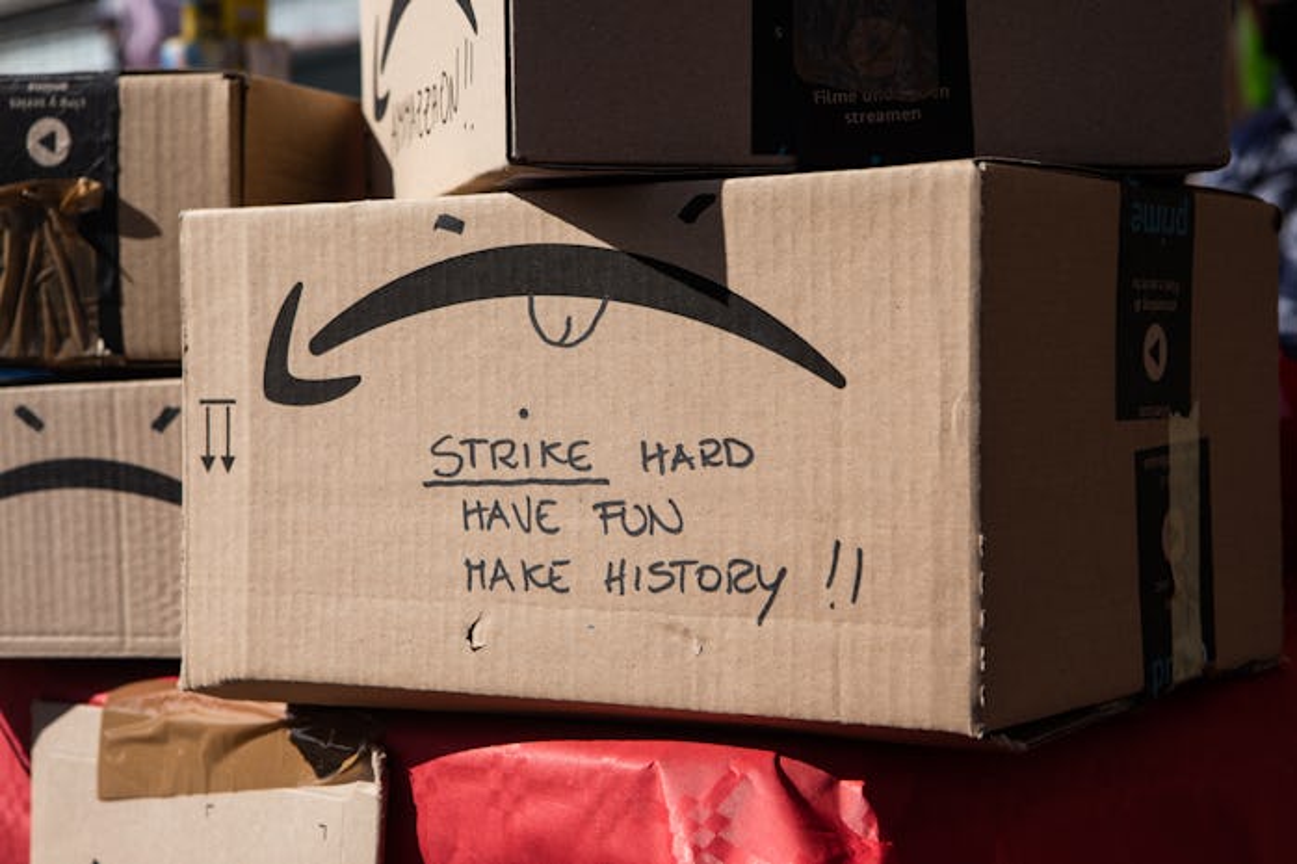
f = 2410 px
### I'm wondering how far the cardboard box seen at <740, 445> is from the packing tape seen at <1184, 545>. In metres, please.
Around 0.220 m.

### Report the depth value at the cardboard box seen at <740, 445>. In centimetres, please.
Around 98.0 cm.

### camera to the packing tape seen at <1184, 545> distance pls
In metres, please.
Around 1.063 m.

